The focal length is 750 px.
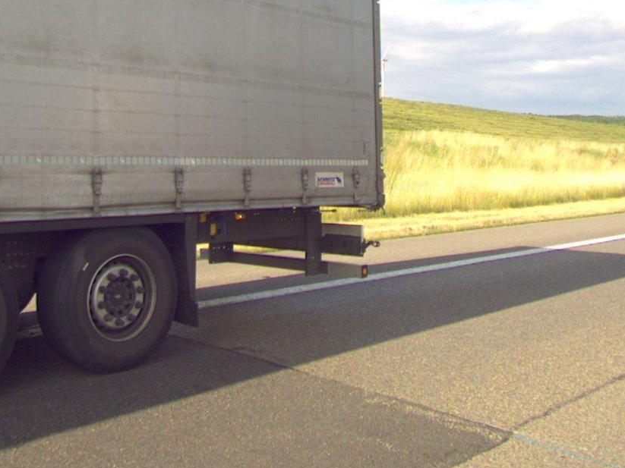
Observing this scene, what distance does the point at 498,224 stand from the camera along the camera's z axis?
18.1 m

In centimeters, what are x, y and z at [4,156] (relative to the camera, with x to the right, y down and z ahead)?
(-185, -44, 431)

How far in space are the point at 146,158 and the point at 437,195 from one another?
58.1 feet

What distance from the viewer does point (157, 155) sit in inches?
205

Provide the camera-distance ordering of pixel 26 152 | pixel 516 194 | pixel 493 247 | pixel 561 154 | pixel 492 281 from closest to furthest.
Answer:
pixel 26 152, pixel 492 281, pixel 493 247, pixel 516 194, pixel 561 154

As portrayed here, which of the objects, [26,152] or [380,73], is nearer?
[26,152]

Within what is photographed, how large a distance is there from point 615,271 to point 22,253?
322 inches

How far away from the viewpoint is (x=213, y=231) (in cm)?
631

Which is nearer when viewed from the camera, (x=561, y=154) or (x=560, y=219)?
(x=560, y=219)

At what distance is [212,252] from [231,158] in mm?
3245

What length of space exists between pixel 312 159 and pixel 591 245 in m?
8.76

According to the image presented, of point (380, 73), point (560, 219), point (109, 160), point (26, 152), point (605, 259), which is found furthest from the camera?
point (560, 219)

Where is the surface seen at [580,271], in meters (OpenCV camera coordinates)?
(3.38, 0.43, 10.45)

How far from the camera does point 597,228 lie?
17.1 meters

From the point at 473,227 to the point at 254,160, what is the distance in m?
12.0

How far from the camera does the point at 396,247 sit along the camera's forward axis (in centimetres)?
1310

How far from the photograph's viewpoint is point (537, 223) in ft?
60.5

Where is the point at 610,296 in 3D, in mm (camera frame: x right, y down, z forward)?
(3143, 605, 8783)

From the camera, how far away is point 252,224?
6663mm

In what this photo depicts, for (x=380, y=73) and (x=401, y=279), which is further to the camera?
(x=401, y=279)

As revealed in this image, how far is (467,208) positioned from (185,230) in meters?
17.9

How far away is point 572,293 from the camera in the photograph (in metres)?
8.90

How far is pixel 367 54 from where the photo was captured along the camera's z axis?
705 cm
